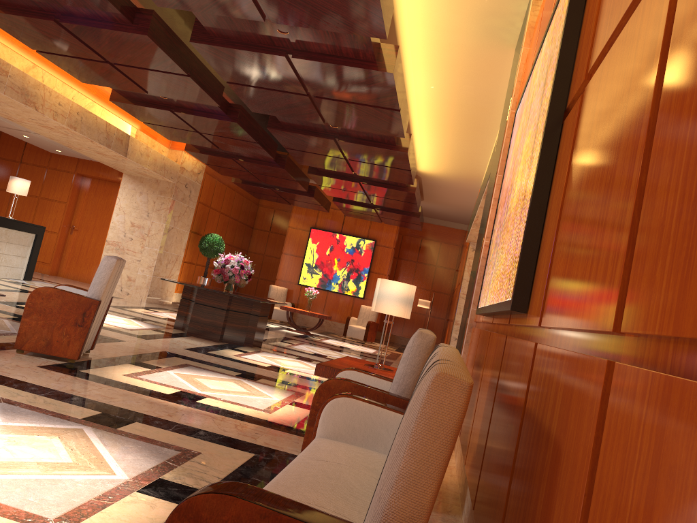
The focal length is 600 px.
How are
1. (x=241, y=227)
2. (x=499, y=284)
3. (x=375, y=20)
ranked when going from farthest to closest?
(x=241, y=227), (x=375, y=20), (x=499, y=284)

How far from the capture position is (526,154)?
9.17 feet

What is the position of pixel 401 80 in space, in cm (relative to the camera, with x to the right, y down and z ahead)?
(57, -171, 654)

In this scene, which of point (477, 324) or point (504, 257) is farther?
point (477, 324)

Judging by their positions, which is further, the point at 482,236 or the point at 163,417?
the point at 482,236

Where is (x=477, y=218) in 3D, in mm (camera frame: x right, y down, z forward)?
(2056, -304, 9614)

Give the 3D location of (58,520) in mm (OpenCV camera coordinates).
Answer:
(-1091, 1066, 2271)

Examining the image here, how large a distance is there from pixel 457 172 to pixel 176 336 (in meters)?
7.03

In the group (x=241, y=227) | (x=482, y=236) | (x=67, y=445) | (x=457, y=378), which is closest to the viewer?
(x=457, y=378)

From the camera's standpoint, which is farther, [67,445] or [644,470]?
[67,445]

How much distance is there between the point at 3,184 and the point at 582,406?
17.4 m

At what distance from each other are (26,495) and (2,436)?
76 cm

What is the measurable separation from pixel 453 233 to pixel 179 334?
12.1 metres

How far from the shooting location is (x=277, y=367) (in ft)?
25.3

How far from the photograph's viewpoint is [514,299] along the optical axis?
6.99ft

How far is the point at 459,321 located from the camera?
1227cm

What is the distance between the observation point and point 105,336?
710 centimetres

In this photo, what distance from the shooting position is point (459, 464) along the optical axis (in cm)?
424

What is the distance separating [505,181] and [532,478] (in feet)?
8.71

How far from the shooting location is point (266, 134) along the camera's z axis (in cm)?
1058

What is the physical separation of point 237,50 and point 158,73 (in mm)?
1874

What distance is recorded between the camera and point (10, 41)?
337 inches

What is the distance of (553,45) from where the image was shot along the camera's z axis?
259 centimetres
